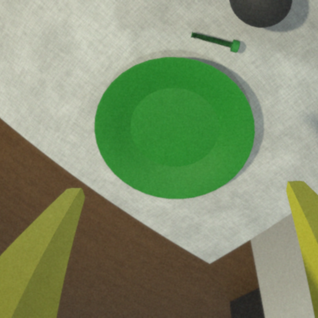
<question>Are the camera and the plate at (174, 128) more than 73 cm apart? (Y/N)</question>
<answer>N</answer>
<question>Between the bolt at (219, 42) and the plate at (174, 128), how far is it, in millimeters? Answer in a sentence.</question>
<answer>The segment joining the plate at (174, 128) and the bolt at (219, 42) has a length of 129 mm.</answer>
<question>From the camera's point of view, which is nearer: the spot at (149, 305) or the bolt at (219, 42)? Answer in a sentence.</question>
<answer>In this photo, of the spot at (149, 305) and the bolt at (219, 42), the one closer to the camera is the bolt at (219, 42).</answer>
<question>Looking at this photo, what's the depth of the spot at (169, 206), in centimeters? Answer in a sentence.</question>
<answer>From where the picture was taken, the spot at (169, 206) is about 47.0 cm away.</answer>
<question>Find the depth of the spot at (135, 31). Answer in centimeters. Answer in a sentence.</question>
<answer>The distance from the camera to the spot at (135, 31) is 32.2 cm.</answer>
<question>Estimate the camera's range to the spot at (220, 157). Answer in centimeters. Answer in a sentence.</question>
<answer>The spot at (220, 157) has a depth from the camera of 39.7 cm.</answer>
